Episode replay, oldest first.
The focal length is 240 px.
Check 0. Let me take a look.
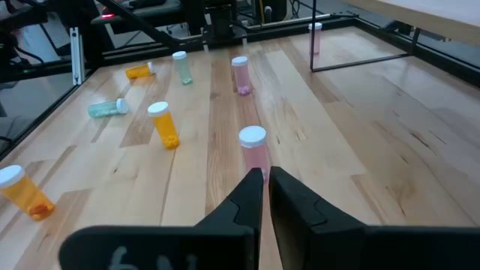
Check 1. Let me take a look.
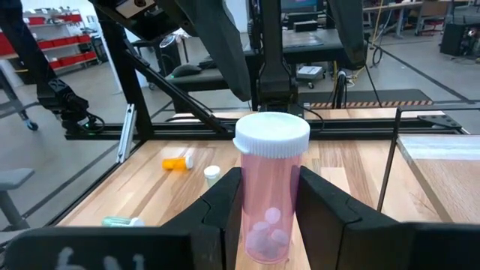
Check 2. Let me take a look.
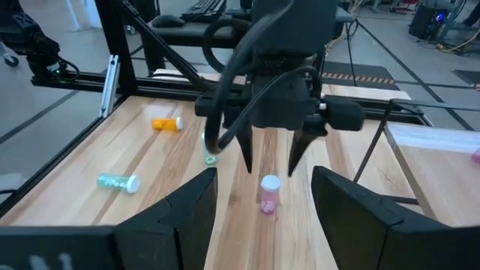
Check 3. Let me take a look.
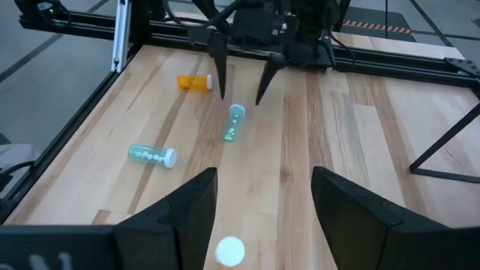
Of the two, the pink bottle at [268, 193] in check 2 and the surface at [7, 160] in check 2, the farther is the surface at [7, 160] in check 2.
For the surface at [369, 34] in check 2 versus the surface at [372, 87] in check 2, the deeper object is the surface at [369, 34] in check 2.
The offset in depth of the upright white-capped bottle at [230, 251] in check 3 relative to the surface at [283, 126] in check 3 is -0.19 m.
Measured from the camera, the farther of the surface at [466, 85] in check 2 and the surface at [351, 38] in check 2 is the surface at [351, 38] in check 2.
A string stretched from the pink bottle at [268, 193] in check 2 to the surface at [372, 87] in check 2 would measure 2.78 m.
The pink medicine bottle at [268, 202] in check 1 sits 0.09 m from the camera.
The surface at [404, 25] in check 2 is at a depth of 4.94 m.
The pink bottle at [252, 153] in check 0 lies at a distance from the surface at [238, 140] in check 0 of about 0.10 m.
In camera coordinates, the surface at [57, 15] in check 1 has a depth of 4.56 m.
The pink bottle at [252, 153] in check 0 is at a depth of 0.23 m.
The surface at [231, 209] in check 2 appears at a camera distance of 0.38 m.
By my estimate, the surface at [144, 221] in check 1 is 0.40 m from the camera.
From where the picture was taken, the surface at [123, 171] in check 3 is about 0.33 m away.
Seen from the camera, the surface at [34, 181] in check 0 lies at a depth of 0.32 m.
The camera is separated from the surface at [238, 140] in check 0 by 0.33 m.
